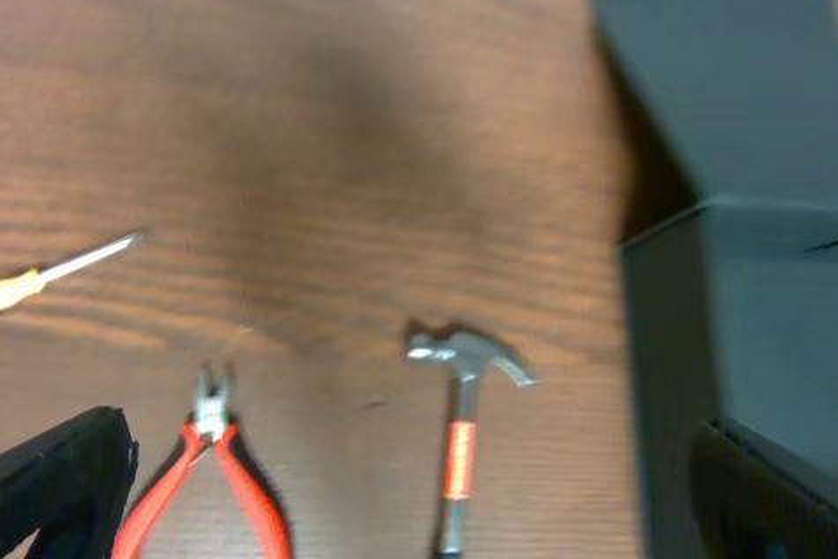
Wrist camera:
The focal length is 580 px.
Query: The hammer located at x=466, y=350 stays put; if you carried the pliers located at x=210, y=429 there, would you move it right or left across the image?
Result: Right
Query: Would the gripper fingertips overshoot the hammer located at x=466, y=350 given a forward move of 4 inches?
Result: No
